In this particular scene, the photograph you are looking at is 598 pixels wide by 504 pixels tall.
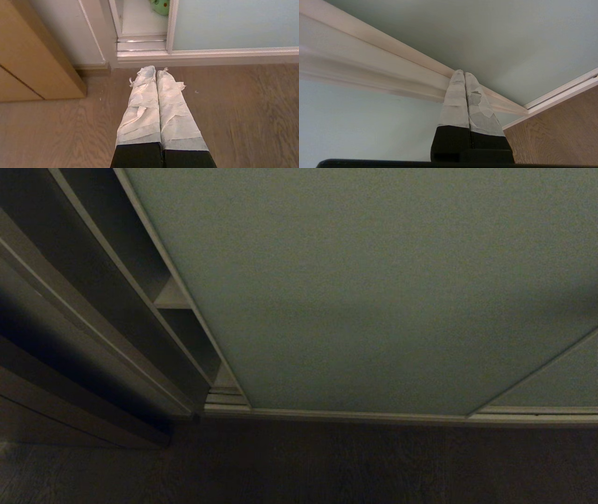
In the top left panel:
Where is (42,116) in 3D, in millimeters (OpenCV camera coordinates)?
(-412, 125, 762)

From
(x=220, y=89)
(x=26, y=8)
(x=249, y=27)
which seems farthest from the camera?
(x=220, y=89)

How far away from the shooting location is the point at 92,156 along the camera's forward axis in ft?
2.30

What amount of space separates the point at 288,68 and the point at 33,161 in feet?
3.33

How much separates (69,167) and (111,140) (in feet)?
0.55

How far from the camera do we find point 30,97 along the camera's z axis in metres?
0.74

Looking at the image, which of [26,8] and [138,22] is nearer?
[26,8]

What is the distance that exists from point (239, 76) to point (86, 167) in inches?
25.96

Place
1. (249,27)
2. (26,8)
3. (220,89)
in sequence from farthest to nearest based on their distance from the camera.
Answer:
(220,89)
(249,27)
(26,8)

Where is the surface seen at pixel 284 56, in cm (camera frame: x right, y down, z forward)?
(51.1, -10.4, 81.6)

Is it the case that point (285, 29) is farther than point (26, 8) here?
Yes

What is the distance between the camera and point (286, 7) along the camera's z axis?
617 millimetres

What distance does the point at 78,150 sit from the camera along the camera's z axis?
70.7 centimetres

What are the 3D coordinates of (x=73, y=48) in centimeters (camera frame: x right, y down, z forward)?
(-25.5, -11.9, 67.4)

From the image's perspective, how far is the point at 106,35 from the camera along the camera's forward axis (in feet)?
2.13

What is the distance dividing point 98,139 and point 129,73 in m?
0.29

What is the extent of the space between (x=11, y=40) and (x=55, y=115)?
0.40m

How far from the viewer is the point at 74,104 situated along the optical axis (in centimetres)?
78.1

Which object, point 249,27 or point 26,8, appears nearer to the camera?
point 26,8

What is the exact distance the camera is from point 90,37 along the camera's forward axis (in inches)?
25.05

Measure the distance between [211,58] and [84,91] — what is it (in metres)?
0.51

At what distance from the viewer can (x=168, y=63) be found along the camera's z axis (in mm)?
833

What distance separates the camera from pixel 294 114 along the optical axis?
0.76 m
